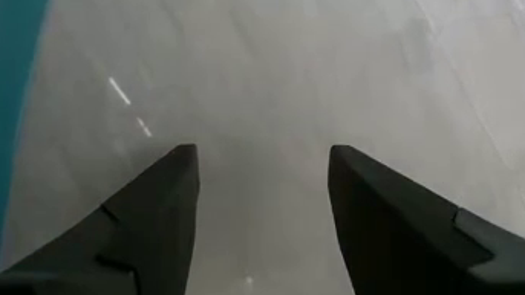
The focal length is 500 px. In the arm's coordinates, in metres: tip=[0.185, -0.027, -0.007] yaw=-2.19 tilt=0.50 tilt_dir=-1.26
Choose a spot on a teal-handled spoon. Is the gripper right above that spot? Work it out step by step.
Teal-handled spoon: at (2, 45)
Spot straight below the gripper: (254, 165)
Error right in the image ≈ -0.056 m
Error up in the image ≈ 0.027 m
Image right, in the arm's axes = (cos(yaw), sin(yaw)) = (cos(-2.19), sin(-2.19)) = (-0.580, -0.814)
Image up, in the arm's axes = (-sin(yaw), cos(yaw)) = (0.814, -0.580)
Move = error right · image right + error up · image up = -0.056 · (-0.580, -0.814) + 0.027 · (0.814, -0.580) = (0.054, 0.030) m
Goal = tip + move = (0.185, -0.027) + (0.054, 0.030) = (0.239, 0.003) m
Distance to move = √(0.054² + 0.030²) = 0.062 m
Lined up (within 0.02 m)? 0.062 ≥ 0.02, so no
